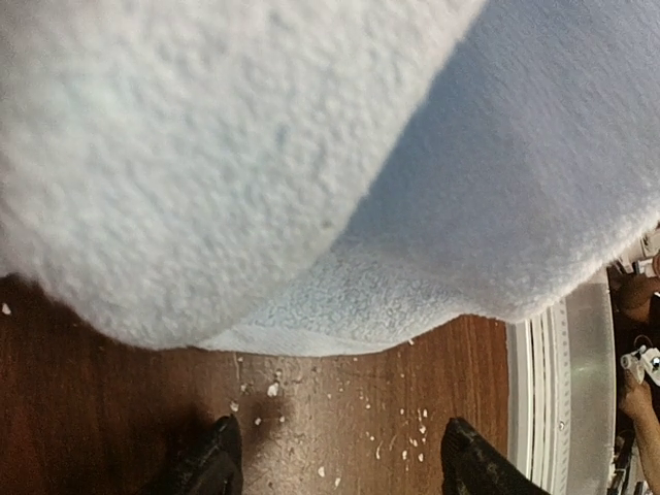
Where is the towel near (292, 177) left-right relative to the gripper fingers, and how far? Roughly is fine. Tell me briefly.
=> Just about 7 mm to the left.
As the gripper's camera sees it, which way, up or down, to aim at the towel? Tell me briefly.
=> Head up to aim at the towel.
